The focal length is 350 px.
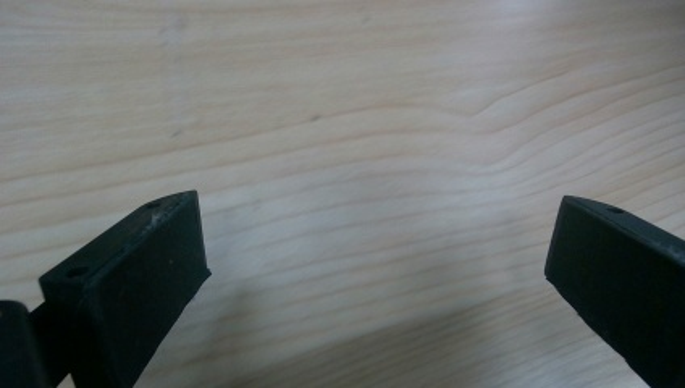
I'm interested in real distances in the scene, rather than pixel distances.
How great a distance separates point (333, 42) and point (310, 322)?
12.8 cm

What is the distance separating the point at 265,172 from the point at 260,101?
3.6 centimetres

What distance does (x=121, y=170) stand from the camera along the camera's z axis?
0.131 meters

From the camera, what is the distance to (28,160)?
0.132 metres

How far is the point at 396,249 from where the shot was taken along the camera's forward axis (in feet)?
0.394

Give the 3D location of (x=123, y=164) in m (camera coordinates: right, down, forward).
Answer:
(-0.083, -0.012, 0.132)

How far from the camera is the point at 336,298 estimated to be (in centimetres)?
11.1

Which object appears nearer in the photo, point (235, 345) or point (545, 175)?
point (235, 345)

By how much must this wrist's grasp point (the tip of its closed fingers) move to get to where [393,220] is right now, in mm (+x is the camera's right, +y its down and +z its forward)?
(8, 7, 13)

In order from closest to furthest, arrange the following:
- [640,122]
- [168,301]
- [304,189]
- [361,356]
1. [168,301]
2. [361,356]
3. [304,189]
4. [640,122]

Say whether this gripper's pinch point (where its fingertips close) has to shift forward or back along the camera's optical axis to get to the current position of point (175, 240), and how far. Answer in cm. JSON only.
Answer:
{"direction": "back", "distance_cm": 3.5}

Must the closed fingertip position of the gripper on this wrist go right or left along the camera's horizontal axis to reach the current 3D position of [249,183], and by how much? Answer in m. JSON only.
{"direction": "left", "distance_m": 0.044}

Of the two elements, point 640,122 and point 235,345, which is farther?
point 640,122

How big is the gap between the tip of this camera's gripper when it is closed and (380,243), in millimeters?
18

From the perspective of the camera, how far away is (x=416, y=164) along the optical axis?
13.7cm

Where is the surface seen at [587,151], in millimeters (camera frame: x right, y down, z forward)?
(101, -18, 144)

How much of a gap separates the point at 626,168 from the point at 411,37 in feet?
0.360

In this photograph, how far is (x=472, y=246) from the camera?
0.121 metres

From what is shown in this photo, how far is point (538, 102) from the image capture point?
0.156 m

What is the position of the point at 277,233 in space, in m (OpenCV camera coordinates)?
(-0.023, 0.013, 0.121)

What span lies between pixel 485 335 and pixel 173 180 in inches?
4.70

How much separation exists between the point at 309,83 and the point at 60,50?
0.116 meters

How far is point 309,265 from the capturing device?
11.6cm

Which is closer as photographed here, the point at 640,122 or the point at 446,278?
the point at 446,278

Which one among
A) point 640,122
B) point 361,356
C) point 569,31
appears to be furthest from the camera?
point 569,31

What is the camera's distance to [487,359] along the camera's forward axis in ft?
0.341

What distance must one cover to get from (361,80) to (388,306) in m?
0.099
